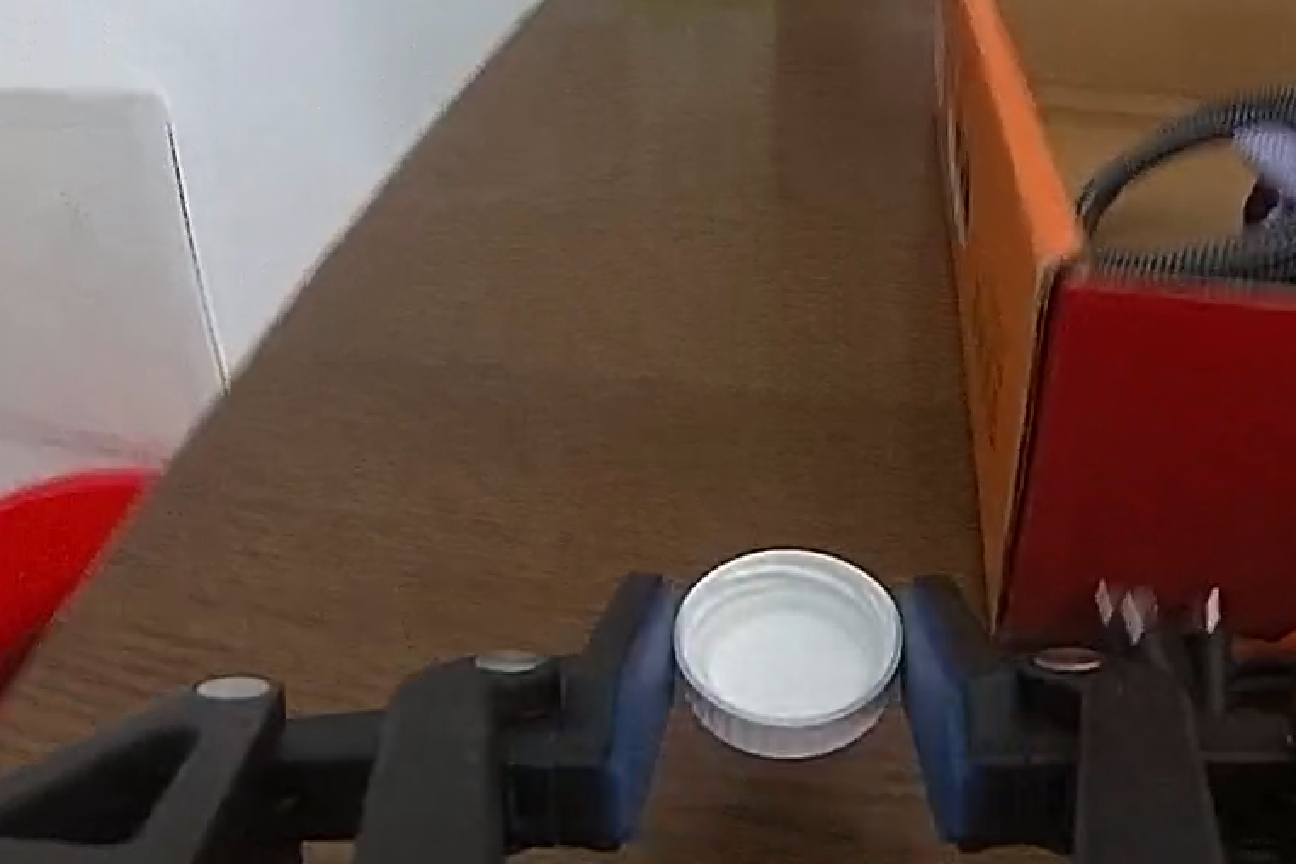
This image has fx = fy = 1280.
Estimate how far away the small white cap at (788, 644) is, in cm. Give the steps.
Physical size ≈ 2.4 cm
Endpoints: (788, 550), (788, 761)
Apparent size = 761 - 550 = 211 px
Depth = focal length · physical size / apparent size = 1280 · 2.4 / 211 = 14.6 cm
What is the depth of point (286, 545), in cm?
21.9
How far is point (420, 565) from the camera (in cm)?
21.7
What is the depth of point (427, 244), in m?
0.32
